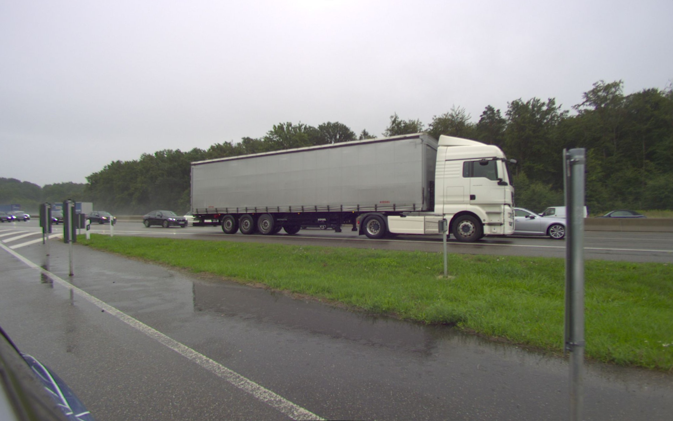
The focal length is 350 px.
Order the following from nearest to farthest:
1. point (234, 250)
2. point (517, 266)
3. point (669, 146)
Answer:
point (517, 266), point (234, 250), point (669, 146)

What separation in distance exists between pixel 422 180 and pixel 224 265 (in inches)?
308

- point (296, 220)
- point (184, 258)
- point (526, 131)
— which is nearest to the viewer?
point (184, 258)

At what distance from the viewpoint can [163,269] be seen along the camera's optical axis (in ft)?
29.8

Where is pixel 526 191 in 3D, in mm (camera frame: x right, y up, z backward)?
(37572, 3285, -67361)

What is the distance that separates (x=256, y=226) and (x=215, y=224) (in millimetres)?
2999

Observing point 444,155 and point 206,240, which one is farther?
point 206,240

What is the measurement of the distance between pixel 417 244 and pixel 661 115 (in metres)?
84.8

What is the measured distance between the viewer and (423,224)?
14.1 meters

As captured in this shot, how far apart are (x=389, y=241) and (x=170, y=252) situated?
8.02 m

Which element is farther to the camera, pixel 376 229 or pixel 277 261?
pixel 376 229

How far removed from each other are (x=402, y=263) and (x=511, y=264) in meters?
2.35

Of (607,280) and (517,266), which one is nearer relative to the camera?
(607,280)

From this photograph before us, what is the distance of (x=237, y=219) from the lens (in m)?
18.4

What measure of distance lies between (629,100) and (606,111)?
95 millimetres

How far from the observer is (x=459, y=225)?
12850 mm

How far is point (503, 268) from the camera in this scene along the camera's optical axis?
23.8 ft

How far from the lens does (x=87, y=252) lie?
1298cm

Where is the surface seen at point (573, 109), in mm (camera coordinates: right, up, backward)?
(1242, 499, -1796)

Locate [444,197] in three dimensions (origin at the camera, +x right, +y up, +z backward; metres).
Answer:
(4.14, 0.42, -12.80)

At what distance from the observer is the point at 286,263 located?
31.3ft

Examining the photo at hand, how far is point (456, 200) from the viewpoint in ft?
41.6

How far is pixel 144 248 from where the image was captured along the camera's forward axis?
1316 cm
